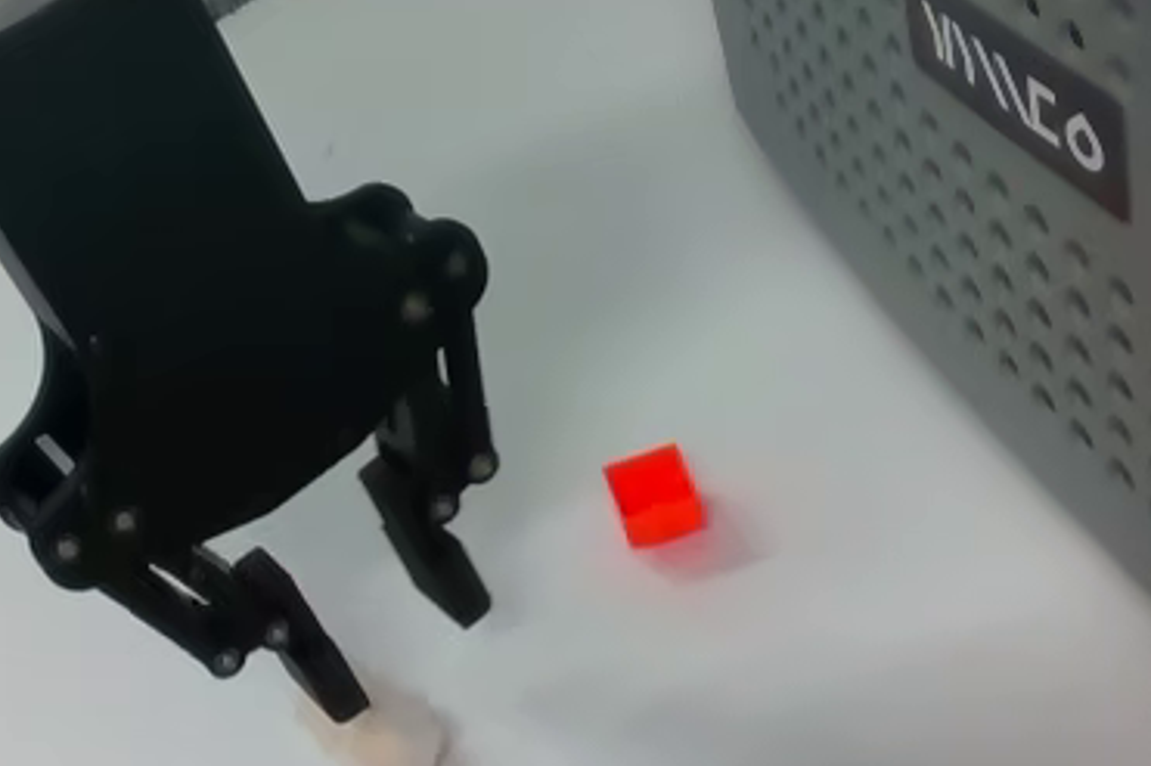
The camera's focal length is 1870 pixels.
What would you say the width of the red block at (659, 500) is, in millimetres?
Approximately 16 millimetres.
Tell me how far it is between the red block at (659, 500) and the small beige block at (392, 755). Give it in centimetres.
Approximately 7.3 centimetres.
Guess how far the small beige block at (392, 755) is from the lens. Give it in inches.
Approximately 13.6 inches.
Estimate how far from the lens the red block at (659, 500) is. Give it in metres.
Approximately 0.368 metres.
